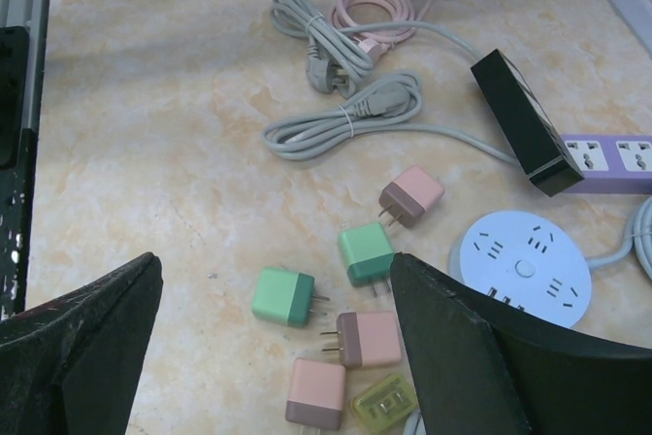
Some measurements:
Q: If the wrist camera were remounted upside down, on which side of the gripper would the purple power strip @ <628, 163> show up in its photos, right or left? Format: JSON
A: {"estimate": "left"}
Q: Which way would a fan aimed from the yellow plug @ <385, 403> at the purple power strip @ <628, 163> push the air, right or left as seen by the camera? Format: JSON
A: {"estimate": "right"}
Q: Say someone nudges the black power strip @ <548, 165> straight away from the middle of the picture. Would it slide right or left? Format: JSON
A: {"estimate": "right"}
Q: Measured horizontally, which side edge of the photo is a longer distance from the black power strip @ <548, 165>: left or right? Format: JSON
A: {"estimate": "left"}
